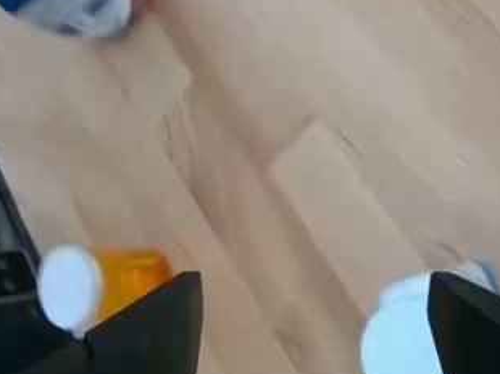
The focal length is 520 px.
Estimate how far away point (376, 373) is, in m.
0.176
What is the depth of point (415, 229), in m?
0.254
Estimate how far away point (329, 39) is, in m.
0.281
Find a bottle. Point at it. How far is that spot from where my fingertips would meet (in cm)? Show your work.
Where the fingertips would meet: pixel (322, 291), depth ≈ 10.9 cm
Bottle: pixel (94, 279), depth ≈ 27.9 cm
Ahead = object depth − fingertip depth = 27.9 − 10.9 = 17.0 cm
Right of the fingertips ≈ -10.5 cm
Down from the fingertips ≈ 2.3 cm
Distance = √(ahead² + right² + down²) = √(17.0² + (-10.5)² + 2.3²) = 20.1 cm
